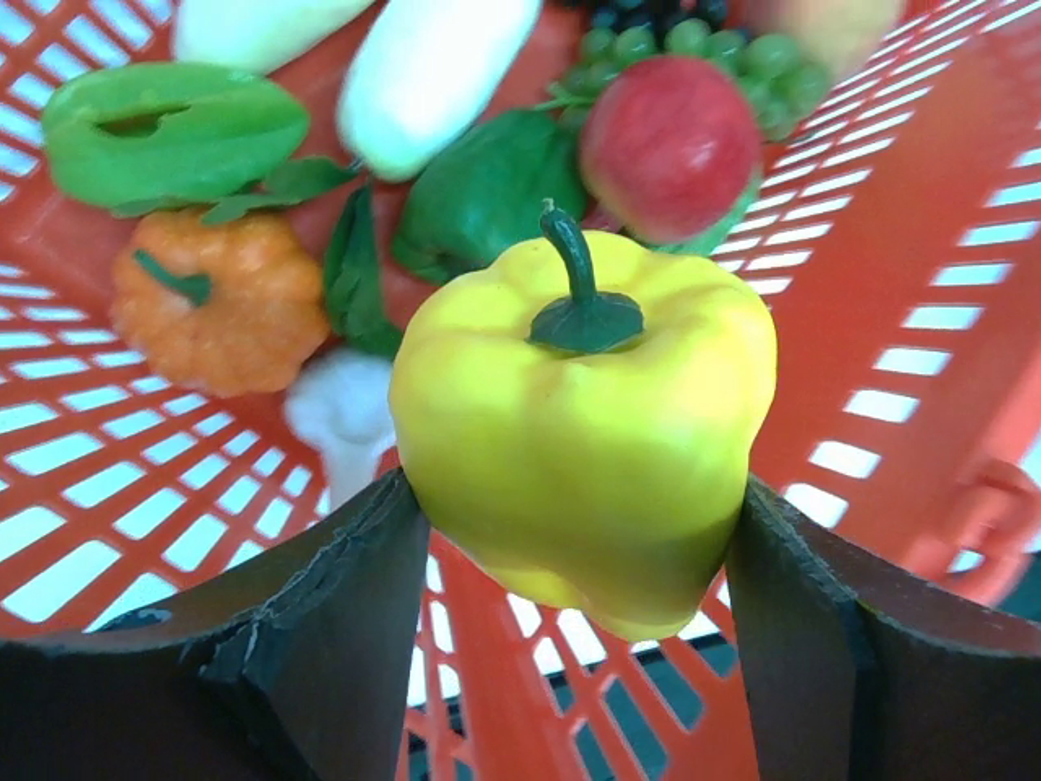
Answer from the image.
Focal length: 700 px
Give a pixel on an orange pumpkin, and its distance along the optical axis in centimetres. column 220, row 301, 27.1 cm
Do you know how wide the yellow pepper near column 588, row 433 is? 6.4 cm
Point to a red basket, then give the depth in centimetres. column 927, row 243, 24.2 cm
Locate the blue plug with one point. Not in this picture
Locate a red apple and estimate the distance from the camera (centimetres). column 669, row 148, 28.3 cm
